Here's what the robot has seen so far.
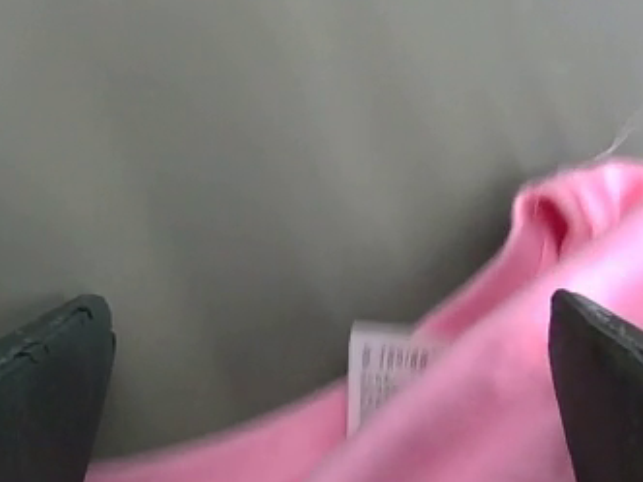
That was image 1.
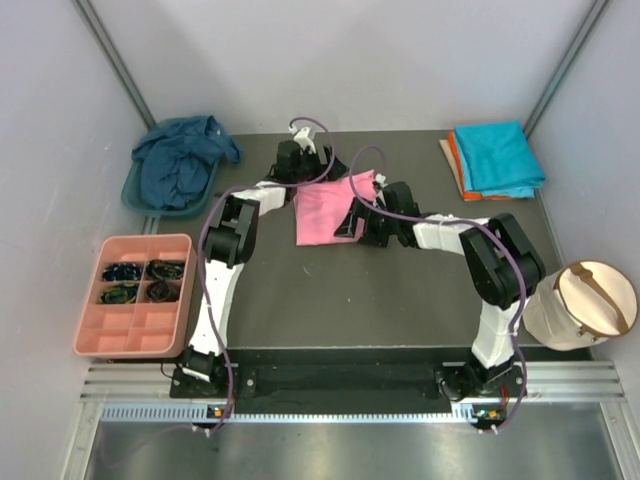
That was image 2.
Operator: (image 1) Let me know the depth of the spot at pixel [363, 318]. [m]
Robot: 0.183
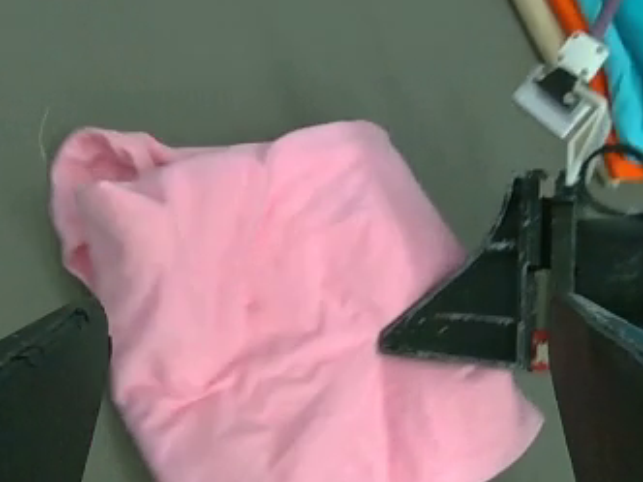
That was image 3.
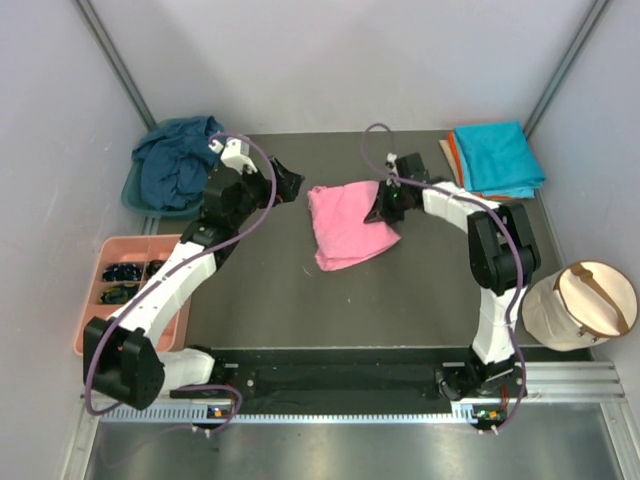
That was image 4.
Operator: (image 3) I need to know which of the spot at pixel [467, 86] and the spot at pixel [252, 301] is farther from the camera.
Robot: spot at pixel [467, 86]
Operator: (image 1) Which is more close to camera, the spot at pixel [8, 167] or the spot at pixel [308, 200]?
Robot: spot at pixel [8, 167]
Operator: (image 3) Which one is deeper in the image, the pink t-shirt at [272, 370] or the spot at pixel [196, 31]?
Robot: spot at pixel [196, 31]
